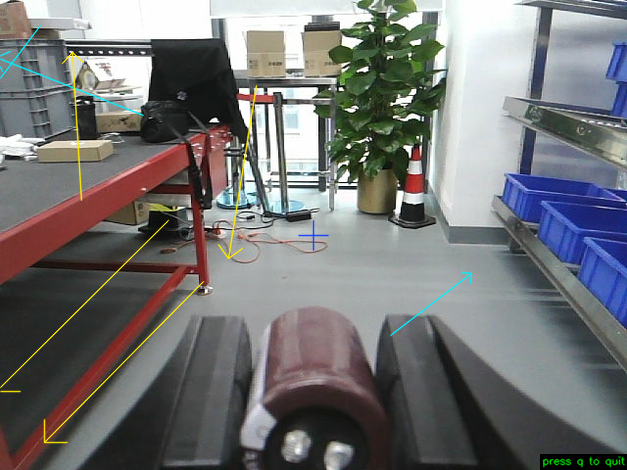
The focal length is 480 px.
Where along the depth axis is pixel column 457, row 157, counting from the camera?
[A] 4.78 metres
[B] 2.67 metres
B
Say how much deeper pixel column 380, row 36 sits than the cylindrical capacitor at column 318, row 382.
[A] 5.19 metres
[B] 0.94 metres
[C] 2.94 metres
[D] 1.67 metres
C
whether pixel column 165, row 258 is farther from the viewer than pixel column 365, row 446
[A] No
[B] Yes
B
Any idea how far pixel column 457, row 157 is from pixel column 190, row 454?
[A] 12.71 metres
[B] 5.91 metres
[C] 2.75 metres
C
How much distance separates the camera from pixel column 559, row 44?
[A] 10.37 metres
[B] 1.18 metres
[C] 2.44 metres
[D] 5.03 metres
C
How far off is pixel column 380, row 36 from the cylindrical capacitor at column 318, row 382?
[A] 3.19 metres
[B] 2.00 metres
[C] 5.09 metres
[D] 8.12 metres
A
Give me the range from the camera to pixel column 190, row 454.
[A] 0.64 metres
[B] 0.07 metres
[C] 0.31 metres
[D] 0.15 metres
B
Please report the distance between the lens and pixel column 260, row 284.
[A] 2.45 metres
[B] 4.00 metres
A
